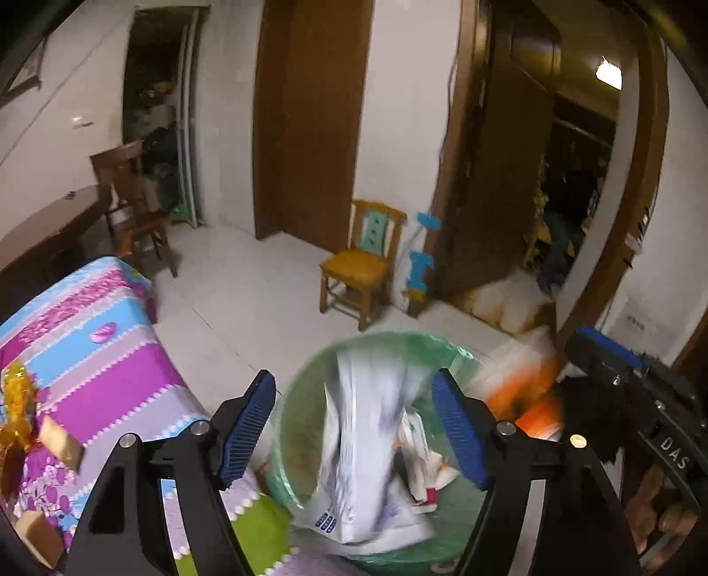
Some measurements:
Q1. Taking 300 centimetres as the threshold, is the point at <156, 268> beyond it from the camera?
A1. no

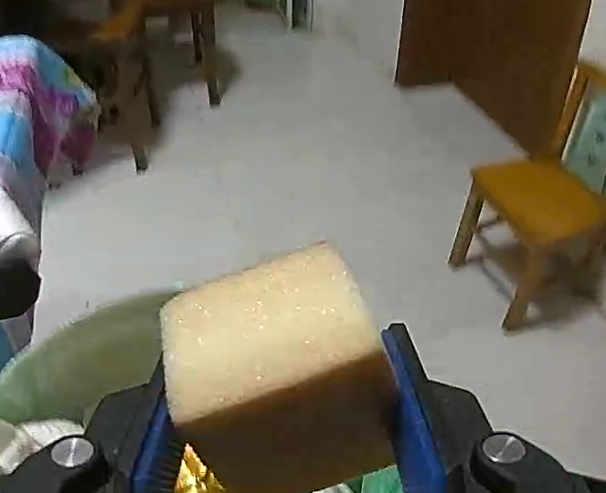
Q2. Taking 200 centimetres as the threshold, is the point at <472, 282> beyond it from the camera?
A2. no

